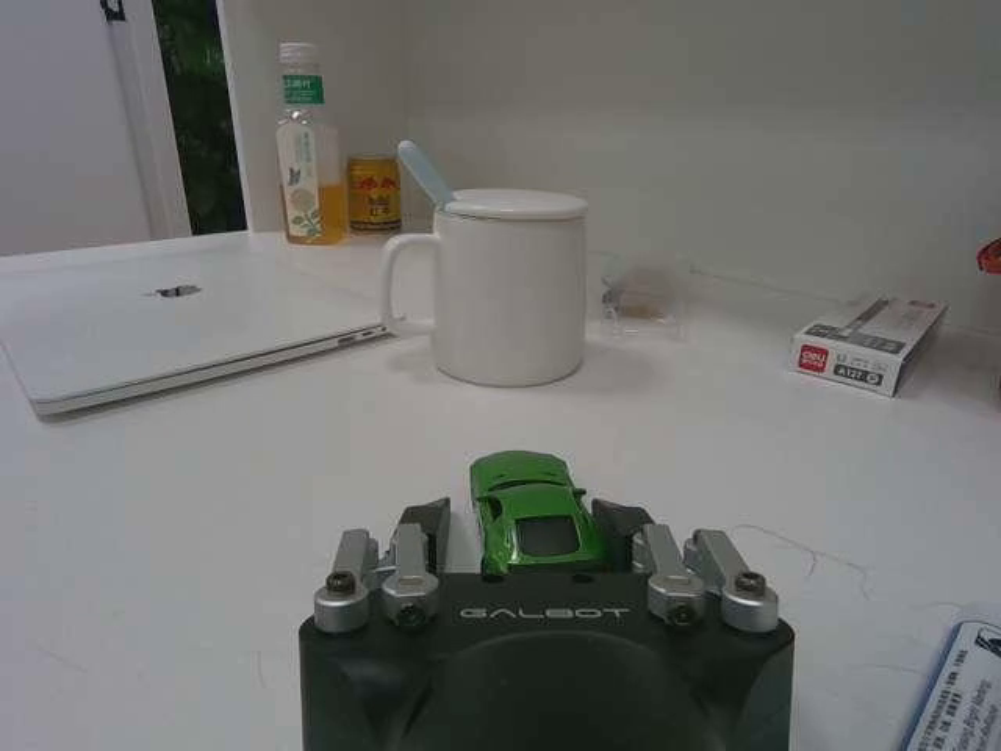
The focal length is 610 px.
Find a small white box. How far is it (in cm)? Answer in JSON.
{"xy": [864, 344], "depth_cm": 34.4}
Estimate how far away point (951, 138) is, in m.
0.424
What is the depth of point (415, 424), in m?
0.297
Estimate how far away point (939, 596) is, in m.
0.194
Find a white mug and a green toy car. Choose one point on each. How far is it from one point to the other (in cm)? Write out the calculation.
White mug: at (505, 327), depth ≈ 32.4 cm
Green toy car: at (537, 524), depth ≈ 19.2 cm
Difference across the image ≈ 7.4 cm
Depth difference = 32.4 - 19.2 = 13.2 cm
Distance = √(difference across the image² + depth difference²) = √(7.4² + 13.2²) = 15.1 cm
